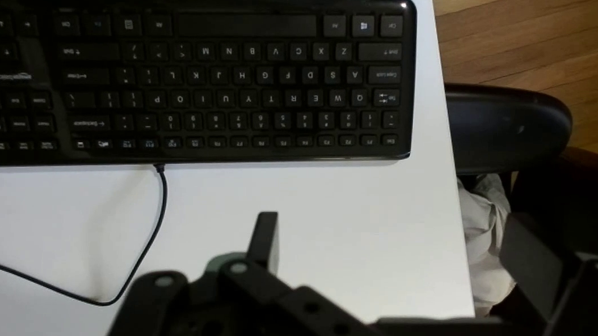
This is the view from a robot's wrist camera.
How much farther into the scene does the surface at (493, 34) lie than the surface at (324, 8)?
Options: 73.2 cm | 146.0 cm | 36.7 cm | 291.3 cm
Answer: 73.2 cm
In three-dimensional space, how far apart are the surface at (324, 8) and the surface at (508, 320)?
Options: 62.7 cm | 148.6 cm | 96.5 cm
Answer: 62.7 cm
From where this photo was taken, how far away is the keyboard at pixel (238, 81)?
Options: 24.7 cm | 35.4 cm | 17.3 cm
Answer: 35.4 cm
Tell which is farther away: the surface at (445, 190) or the surface at (357, 47).
Options: the surface at (445, 190) | the surface at (357, 47)
Answer: the surface at (445, 190)
What is the distance between the camera and the surface at (291, 247)?
Options: 21.9 cm | 11.6 cm | 6.2 cm | 41.3 cm
Answer: 41.3 cm
In this picture, how far from the camera is the surface at (508, 320)?
Options: 133.3 cm | 36.6 cm | 254.5 cm | 69.8 cm
Answer: 69.8 cm
Give me the depth of the surface at (503, 117).
Options: 12.3 cm | 23.6 cm | 45.2 cm
Answer: 45.2 cm
